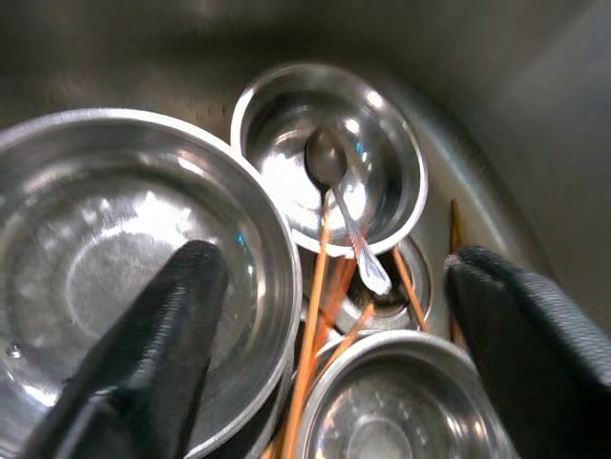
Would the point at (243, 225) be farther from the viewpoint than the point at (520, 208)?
No.
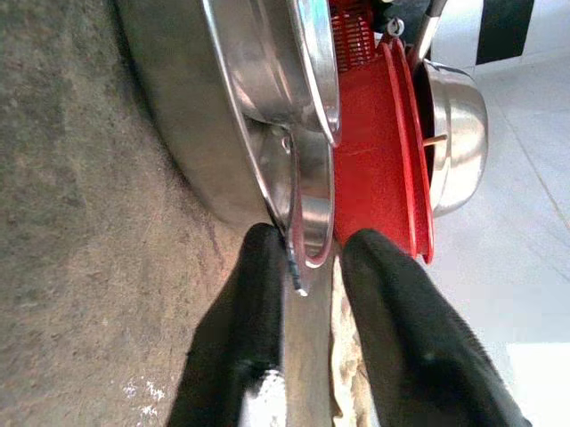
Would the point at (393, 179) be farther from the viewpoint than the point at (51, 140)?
Yes.
